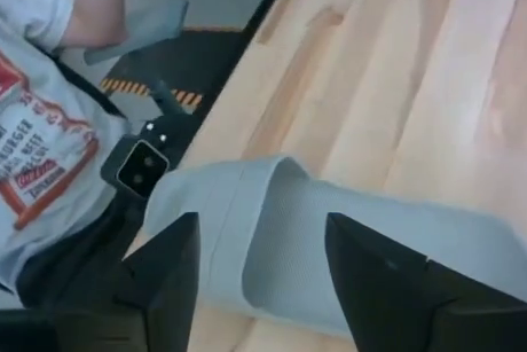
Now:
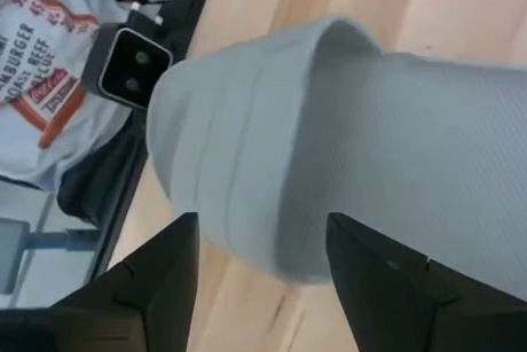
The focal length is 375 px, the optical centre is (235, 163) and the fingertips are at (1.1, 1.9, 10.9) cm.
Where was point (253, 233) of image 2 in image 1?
[229, 276]
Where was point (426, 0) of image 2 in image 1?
[339, 152]
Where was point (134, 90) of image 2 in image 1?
[138, 183]
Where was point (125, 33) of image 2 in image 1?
[141, 144]
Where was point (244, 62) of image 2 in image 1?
[230, 173]
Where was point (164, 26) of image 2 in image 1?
[164, 143]
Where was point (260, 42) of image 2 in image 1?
[239, 164]
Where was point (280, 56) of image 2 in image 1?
[253, 172]
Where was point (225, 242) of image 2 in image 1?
[206, 286]
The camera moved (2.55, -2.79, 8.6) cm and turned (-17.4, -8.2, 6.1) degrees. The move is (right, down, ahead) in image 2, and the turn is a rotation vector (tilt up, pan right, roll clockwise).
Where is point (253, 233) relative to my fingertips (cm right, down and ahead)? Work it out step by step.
Match in image 1: (229, 276)
Lens distortion: small
Without the rotation = (229, 276) rotated by (17.4, 8.2, -6.1) degrees = (288, 157)
Disparity in y = 157 − 233 = -76 px
Pixels from centre = 157 − 163 = -6 px
Depth = (focal length × move down − pixels from centre × move ahead) / disparity = (375 × (-2.79) − (-6) × 8.6) / (-76) = (-1046.25 − (-51.6)) / (-76) = -994.65 / (-76) = 13.1 cm
Right of the camera = (x − centre x) × depth / focal length = (253 − 235) × 13.1 / 375 = 0.6 cm
Down from the camera = (y − centre y) × depth / focal length = (233 − 163) × 13.1 / 375 = 2.4 cm
From the fingertips = (right, down, depth) − fingertips = (0.6, 2.4, 13.1) − (1.1, 1.9, 10.9) = (-0.5, 0.5, 2.2) cm
Would the fingertips close on that exact spot? no
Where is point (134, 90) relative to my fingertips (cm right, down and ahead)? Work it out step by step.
Match in image 1: (138, 183)
Lens distortion: small
Without the rotation = (138, 183) rotated by (17.4, 8.2, -6.1) degrees = (189, 76)
Disparity in x = 189 − 134 = 55 px
Pixels from centre = 189 − 235 = -46 px
Depth = (focal length × move right − pixels from centre × move ahead) / disparity = (375 × 2.55 − (-46) × 8.6) / 55 = (956.25 − (-395.6)) / 55 = 1351.85 / 55 = 24.6 cm
Right of the camera = (x − centre x) × depth / focal length = (134 − 235) × 24.6 / 375 = -6.6 cm
Down from the camera = (y − centre y) × depth / focal length = (90 − 163) × 24.6 / 375 = -4.8 cm
From the fingertips = (right, down, depth) − fingertips = (-6.6, -4.8, 24.6) − (1.1, 1.9, 10.9) = (-7.7, -6.7, 13.7) cm
Would the fingertips close on that exact spot? no
